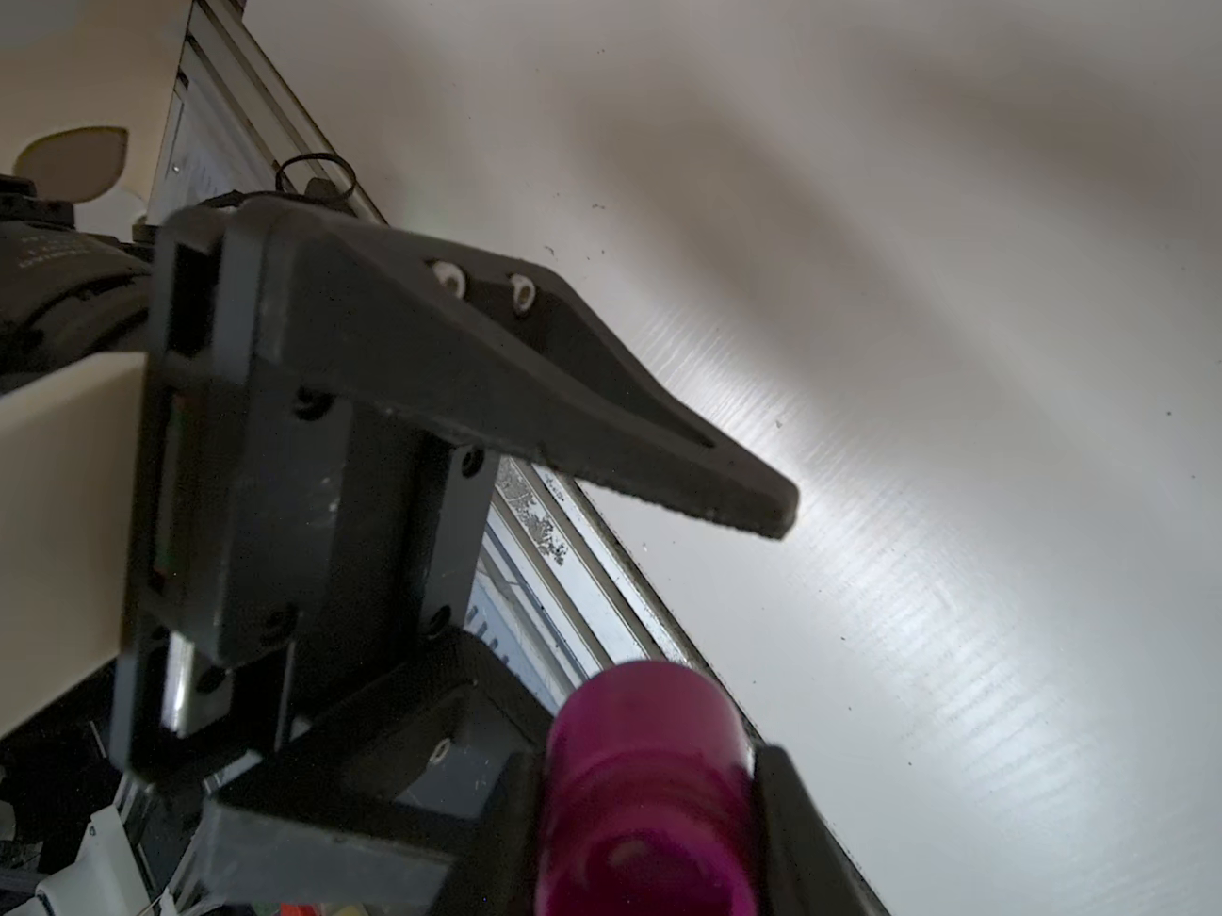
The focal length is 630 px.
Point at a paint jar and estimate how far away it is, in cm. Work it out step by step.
Position in the image: (644, 888)
Edges: (542, 834), (754, 834)
Span in the image = 754 - 542 = 212 px
True span ~ 2.7 cm
Depth = focal length * true span / span in the image = 630 * 2.7 / 212 = 8.0 cm
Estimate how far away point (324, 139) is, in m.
0.397
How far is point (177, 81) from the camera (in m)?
0.496
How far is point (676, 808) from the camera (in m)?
0.077
